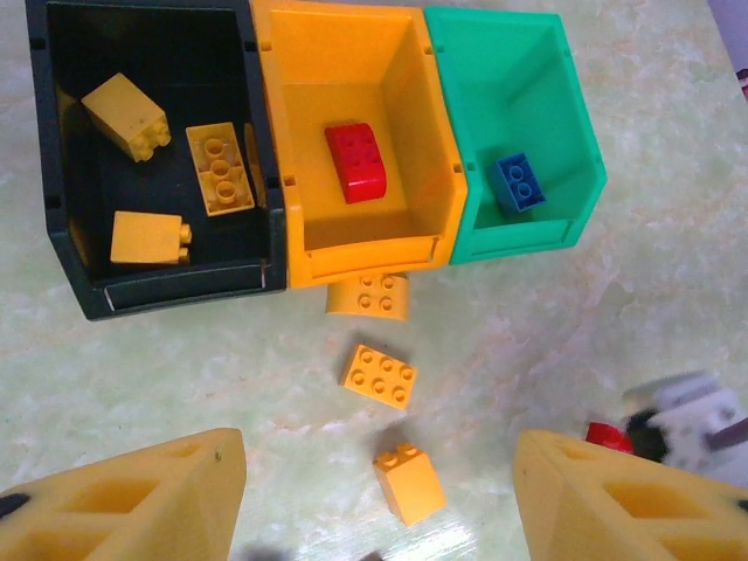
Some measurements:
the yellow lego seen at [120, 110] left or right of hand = left
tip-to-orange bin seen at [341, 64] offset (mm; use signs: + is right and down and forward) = (-32, -45, 322)
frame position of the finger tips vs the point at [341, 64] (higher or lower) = lower
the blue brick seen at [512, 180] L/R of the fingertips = right
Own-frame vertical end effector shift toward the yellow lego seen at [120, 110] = up
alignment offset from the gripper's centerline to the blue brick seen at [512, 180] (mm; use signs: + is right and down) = (110, 43)
